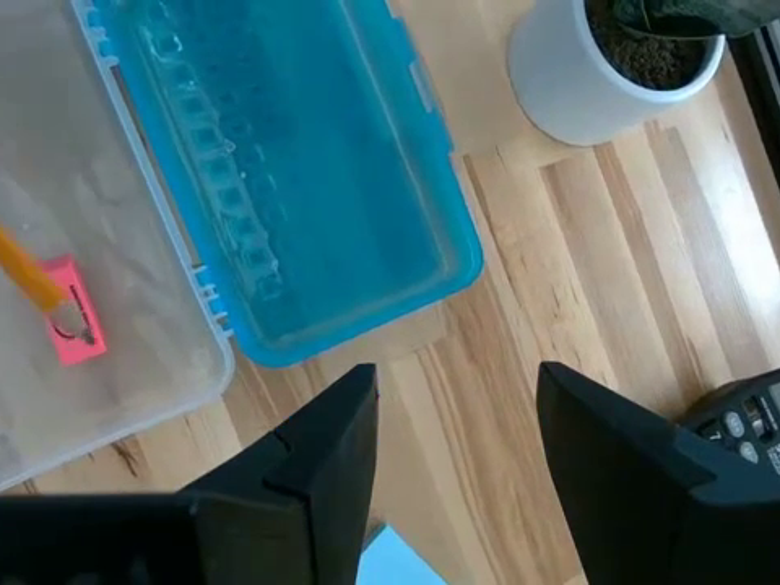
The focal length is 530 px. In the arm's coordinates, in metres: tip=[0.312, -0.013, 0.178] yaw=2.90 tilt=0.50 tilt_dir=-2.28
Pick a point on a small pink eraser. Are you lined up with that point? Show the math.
Small pink eraser: pixel (75, 350)
Where the gripper would land: (355, 354)
Gap right in the image ≈ -0.134 m
Gap up in the image ≈ 0.004 m
Image right, in the arm's axes = (cos(yaw), sin(yaw)) = (cos(2.90), sin(2.90)) = (-0.971, 0.239)
Image up, in the arm's axes = (-sin(yaw), cos(yaw)) = (-0.239, -0.971)
Move = gap right * image right + gap up * image up = -0.134 * (-0.971, 0.239) + 0.004 * (-0.239, -0.971) = (0.129, -0.036) m
Goal = tip + move = (0.312, -0.013) + (0.129, -0.036) = (0.441, -0.049) m
Distance to move = sqrt(0.129^2 + (-0.036)^2) = 0.134 m
Lined up (within 0.02 m)? 0.134 >= 0.02, so no
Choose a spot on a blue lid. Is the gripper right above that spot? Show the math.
Blue lid: pixel (296, 132)
Where the gripper would land: (355, 354)
Gap right in the image ≈ -0.035 m
Gap up in the image ≈ 0.121 m
Image right, in the arm's axes = (cos(yaw), sin(yaw)) = (cos(2.90), sin(2.90)) = (-0.971, 0.239)
Image up, in the arm's axes = (-sin(yaw), cos(yaw)) = (-0.239, -0.971)
Move = gap right * image right + gap up * image up = -0.035 * (-0.971, 0.239) + 0.121 * (-0.239, -0.971) = (0.005, -0.126) m
Goal = tip + move = (0.312, -0.013) + (0.005, -0.126) = (0.317, -0.139) m
Distance to move = sqrt(0.005^2 + (-0.126)^2) = 0.126 m
Lined up (within 0.02 m)? 0.126 >= 0.02, so no
